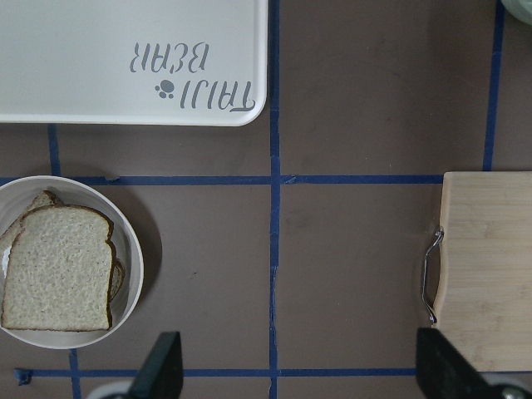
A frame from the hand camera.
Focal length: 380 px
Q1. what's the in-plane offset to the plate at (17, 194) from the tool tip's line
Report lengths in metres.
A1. 0.284 left; 0.040 up

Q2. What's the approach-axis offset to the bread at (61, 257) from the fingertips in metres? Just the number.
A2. 0.244

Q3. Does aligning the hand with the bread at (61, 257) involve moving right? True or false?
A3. False.

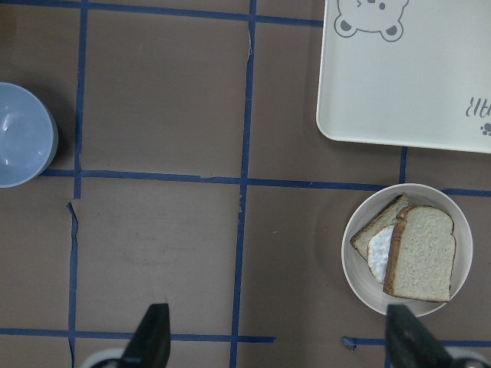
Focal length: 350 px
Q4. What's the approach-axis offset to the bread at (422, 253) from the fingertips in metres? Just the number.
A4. 0.338

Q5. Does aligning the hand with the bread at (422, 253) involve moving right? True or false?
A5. True.

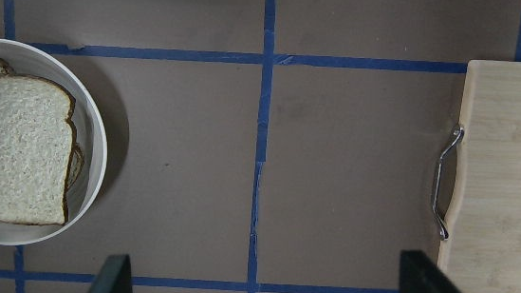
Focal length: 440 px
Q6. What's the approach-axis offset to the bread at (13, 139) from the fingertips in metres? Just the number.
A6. 0.235

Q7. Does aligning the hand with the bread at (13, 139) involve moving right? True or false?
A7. False.

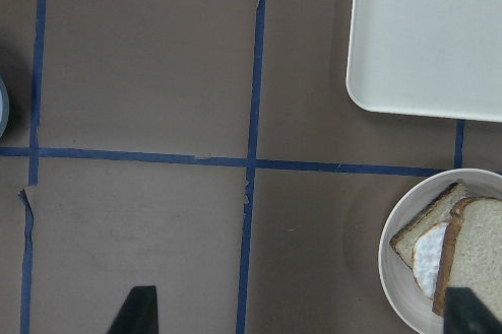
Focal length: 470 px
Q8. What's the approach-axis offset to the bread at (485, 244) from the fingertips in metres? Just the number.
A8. 0.344

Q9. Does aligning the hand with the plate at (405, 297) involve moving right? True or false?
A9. True.

